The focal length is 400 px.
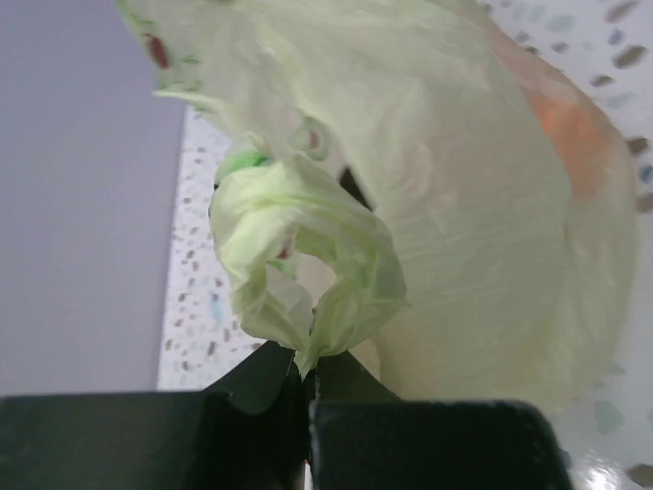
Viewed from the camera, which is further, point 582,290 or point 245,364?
point 582,290

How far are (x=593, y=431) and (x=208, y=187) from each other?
0.599 m

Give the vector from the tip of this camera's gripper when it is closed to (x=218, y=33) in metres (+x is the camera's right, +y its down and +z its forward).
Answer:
(-0.066, -0.164, 0.108)

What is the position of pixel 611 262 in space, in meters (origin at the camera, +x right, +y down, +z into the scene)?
(0.182, 0.010, 0.256)

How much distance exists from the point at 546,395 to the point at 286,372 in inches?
9.32

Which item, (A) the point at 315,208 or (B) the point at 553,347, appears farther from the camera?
(B) the point at 553,347

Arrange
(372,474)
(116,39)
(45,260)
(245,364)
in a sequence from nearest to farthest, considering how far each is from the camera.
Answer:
1. (372,474)
2. (245,364)
3. (45,260)
4. (116,39)

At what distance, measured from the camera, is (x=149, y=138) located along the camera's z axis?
735mm

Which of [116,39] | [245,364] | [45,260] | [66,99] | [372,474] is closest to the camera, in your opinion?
[372,474]

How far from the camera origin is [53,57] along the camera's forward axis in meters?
0.638

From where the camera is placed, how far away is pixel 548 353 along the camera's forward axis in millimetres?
258

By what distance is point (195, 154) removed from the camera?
72.8 centimetres

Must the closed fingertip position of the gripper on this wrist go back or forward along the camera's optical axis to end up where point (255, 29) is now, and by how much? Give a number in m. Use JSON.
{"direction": "forward", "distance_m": 0.110}

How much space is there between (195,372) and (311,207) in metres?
0.533

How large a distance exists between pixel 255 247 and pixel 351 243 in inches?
1.01

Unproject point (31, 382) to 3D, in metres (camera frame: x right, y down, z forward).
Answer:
(-0.398, 0.176, 0.518)

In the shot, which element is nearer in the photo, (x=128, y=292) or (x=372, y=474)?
(x=372, y=474)

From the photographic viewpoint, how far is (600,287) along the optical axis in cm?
25.6

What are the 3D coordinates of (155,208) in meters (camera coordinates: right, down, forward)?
(-0.318, -0.071, 0.710)

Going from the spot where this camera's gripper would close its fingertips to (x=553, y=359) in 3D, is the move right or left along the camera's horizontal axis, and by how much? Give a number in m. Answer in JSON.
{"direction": "right", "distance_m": 0.152}

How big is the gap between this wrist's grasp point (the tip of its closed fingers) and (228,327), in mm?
418

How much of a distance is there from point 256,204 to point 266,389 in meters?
0.049

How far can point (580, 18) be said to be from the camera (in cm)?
31.0

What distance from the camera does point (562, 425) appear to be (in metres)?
0.257

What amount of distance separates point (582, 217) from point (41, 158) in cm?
69.7

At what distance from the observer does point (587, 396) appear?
0.252 m

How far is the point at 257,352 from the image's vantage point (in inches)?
3.91
